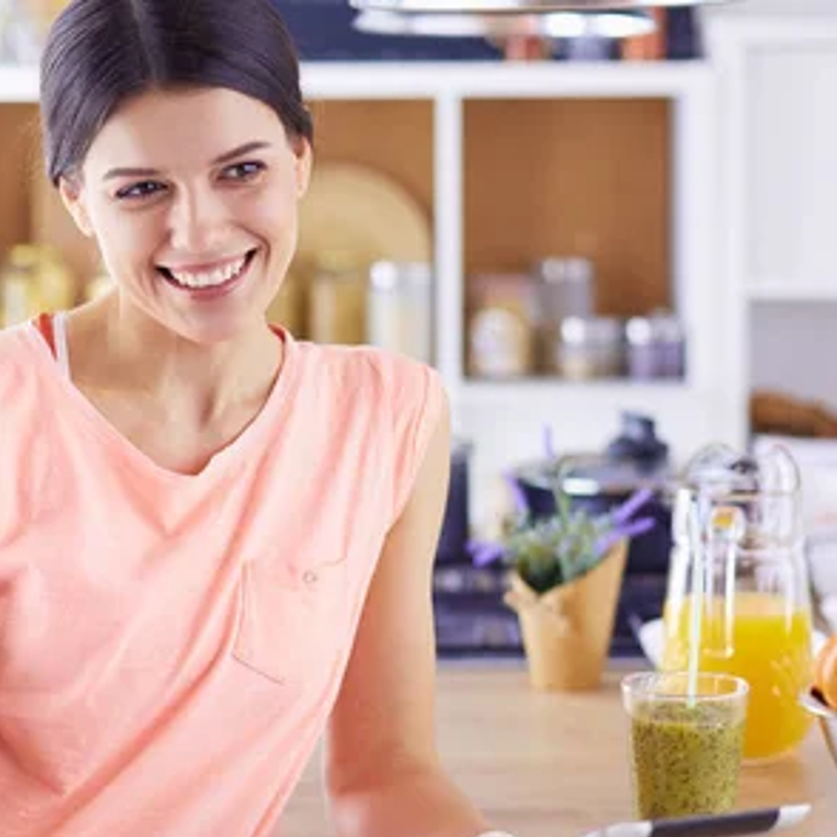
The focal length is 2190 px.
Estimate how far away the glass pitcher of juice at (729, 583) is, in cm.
187.8
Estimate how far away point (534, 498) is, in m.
2.61
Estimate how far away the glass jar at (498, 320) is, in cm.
429.3
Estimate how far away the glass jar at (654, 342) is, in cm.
423.0
